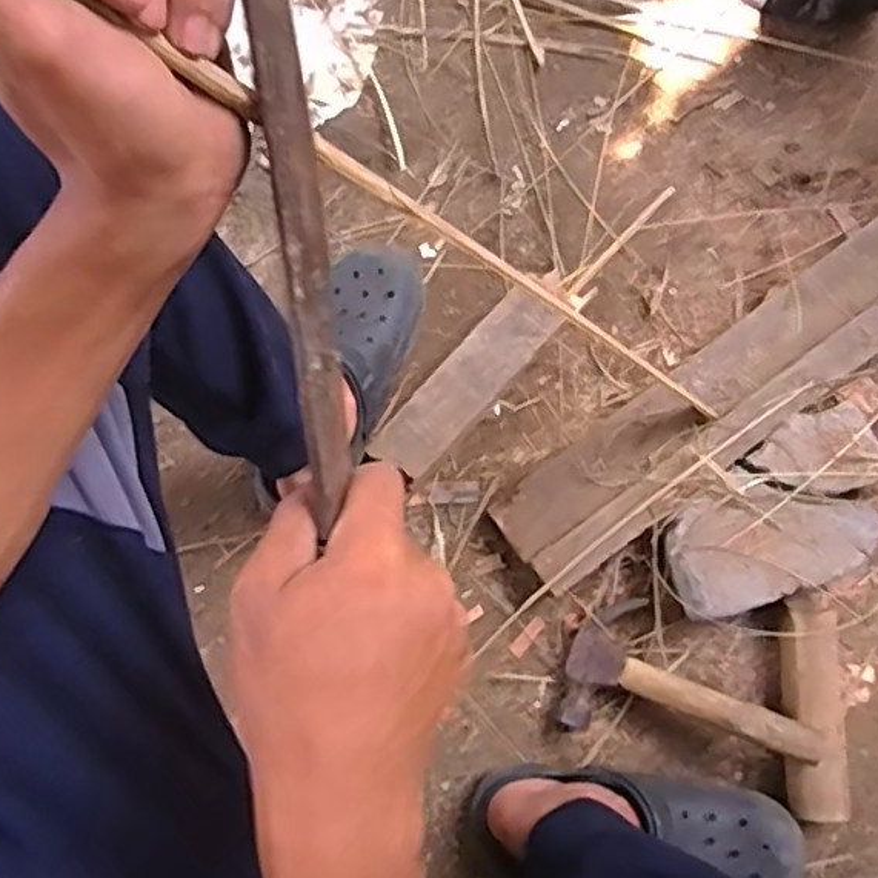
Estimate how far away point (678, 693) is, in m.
0.728
